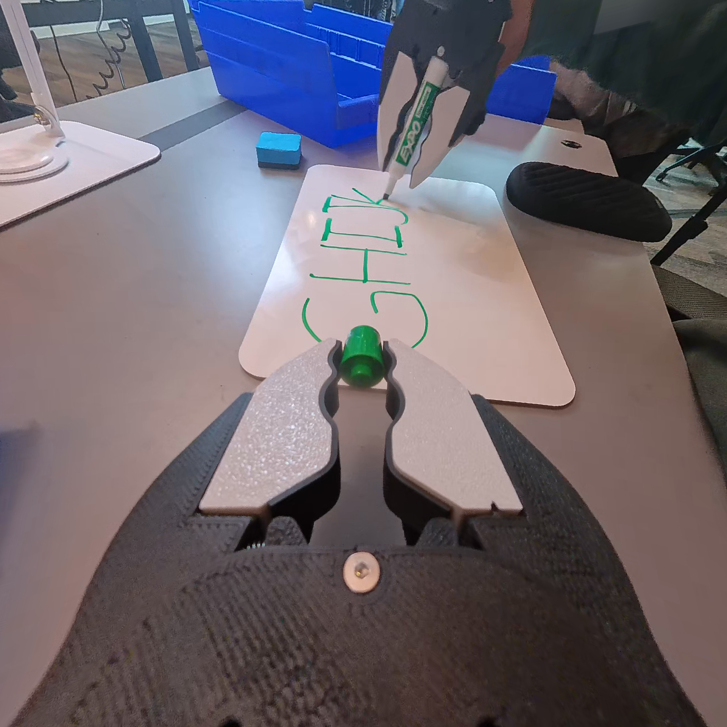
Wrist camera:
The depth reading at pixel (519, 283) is 27.6 centimeters.
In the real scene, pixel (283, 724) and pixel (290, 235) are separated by 30.6 centimeters, point to point.
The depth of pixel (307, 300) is 23.8 centimeters.
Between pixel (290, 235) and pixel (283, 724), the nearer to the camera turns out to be pixel (283, 724).
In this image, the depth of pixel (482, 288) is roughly 26.7 centimeters.
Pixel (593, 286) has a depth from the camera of 28.5 centimeters.
